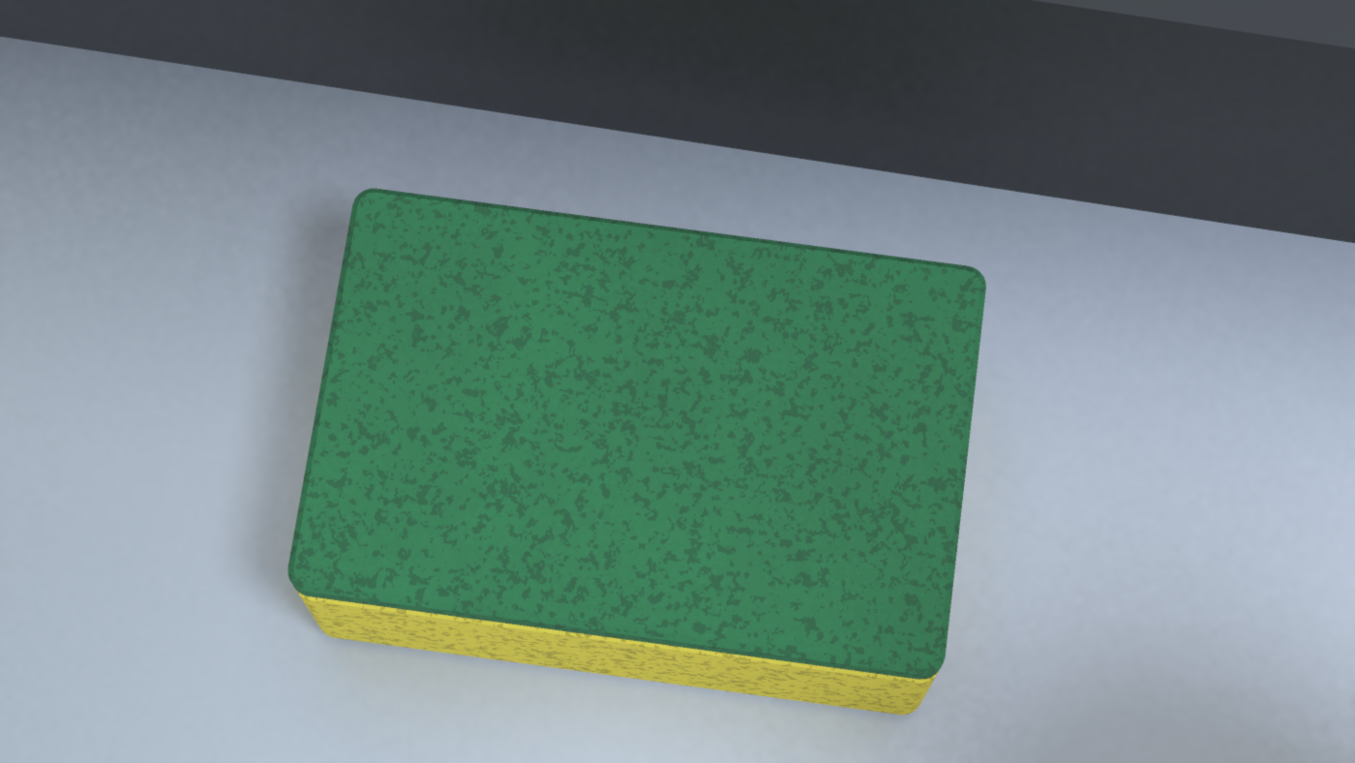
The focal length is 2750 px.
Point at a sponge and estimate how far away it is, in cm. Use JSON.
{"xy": [641, 451], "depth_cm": 40.0}
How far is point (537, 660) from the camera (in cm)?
42.6
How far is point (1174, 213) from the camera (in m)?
0.452
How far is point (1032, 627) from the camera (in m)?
0.434
